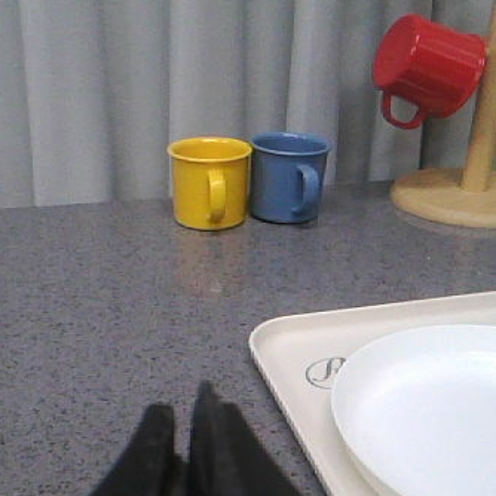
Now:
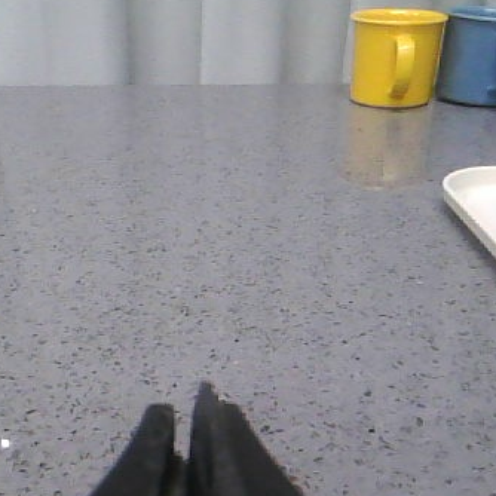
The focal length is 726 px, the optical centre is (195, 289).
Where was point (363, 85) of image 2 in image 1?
[185, 210]
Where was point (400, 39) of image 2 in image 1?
[211, 174]
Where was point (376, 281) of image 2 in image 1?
hidden
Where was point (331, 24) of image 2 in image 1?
[153, 146]
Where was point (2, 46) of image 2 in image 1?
out of view
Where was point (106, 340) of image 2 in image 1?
out of view
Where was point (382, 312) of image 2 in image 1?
out of view
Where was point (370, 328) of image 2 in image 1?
out of view
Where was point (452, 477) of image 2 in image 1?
out of view
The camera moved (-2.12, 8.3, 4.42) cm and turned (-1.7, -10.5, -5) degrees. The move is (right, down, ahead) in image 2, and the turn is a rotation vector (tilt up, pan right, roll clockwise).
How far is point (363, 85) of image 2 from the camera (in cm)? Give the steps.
Match in image 1: (185, 210)
Lens distortion: small
Without the rotation = (185, 210) rotated by (1.7, 10.5, 5) degrees = (327, 192)
Disparity in y = 192 − 85 = 107 px
Pixels from centre = 192 − 289 = -97 px
Depth = (focal length × move down − pixels from centre × move ahead) ÷ disparity = (726 × 8.3 − (-97) × 4.42) ÷ 107 = (6025.8 − (-428.74)) ÷ 107 = 6454.54 ÷ 107 = 60.3 cm
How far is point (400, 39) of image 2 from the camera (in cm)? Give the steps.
Match in image 1: (211, 174)
Lens distortion: small
Without the rotation = (211, 174) rotated by (1.7, 10.5, 5) degrees = (358, 157)
Disparity in y = 157 − 39 = 118 px
Pixels from centre = 157 − 289 = -132 px
Depth = (focal length × move down − pixels from centre × move ahead) ÷ disparity = (726 × 8.3 − (-132) × 4.42) ÷ 118 = (6025.8 − (-583.44)) ÷ 118 = 6609.24 ÷ 118 = 56.0 cm
